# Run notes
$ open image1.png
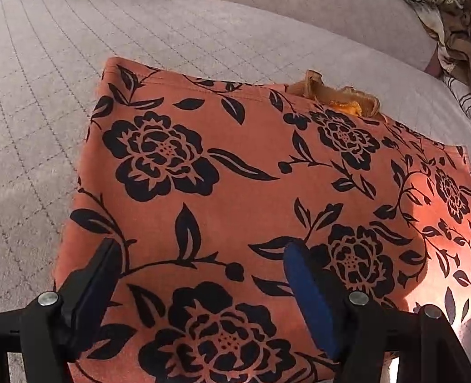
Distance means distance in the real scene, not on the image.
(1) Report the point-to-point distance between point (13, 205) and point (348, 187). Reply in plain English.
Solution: From point (13, 205) to point (348, 187) it is 25.1 centimetres.
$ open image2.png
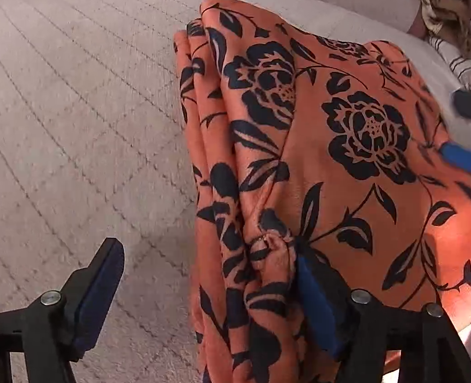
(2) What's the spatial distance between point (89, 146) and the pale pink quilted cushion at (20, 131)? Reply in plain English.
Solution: The distance of point (89, 146) from the pale pink quilted cushion at (20, 131) is about 5.4 centimetres.
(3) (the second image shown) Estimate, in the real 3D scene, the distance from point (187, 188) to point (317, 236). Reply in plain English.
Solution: The segment joining point (187, 188) and point (317, 236) has a length of 8.0 centimetres.
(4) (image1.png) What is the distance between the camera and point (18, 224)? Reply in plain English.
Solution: Point (18, 224) has a depth from the camera of 14.0 centimetres.
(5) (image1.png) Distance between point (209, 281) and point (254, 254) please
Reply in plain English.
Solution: In the real scene, point (209, 281) and point (254, 254) are separated by 3.2 centimetres, point to point.
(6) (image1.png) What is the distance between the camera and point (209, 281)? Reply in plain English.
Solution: From the look of it, point (209, 281) is 14.4 centimetres from the camera.
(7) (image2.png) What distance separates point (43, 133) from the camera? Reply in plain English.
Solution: Relative to the camera, point (43, 133) sits at a depth of 14.7 centimetres.
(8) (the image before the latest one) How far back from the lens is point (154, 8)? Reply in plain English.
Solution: Point (154, 8) is at a depth of 35.4 centimetres.
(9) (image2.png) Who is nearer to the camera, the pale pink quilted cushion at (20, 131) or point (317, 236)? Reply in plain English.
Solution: Of the pale pink quilted cushion at (20, 131) and point (317, 236), nearest the camera position is point (317, 236).
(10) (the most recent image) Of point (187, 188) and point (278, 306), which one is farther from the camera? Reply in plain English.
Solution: Between point (278, 306) and point (187, 188), the more distant from the lens is point (187, 188).
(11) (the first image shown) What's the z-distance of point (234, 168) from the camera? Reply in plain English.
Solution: The estimated depth of point (234, 168) from the camera is 19.1 centimetres.
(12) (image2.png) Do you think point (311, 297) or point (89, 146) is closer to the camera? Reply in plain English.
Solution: For point (311, 297) versus point (89, 146), closer to the camera is point (311, 297).
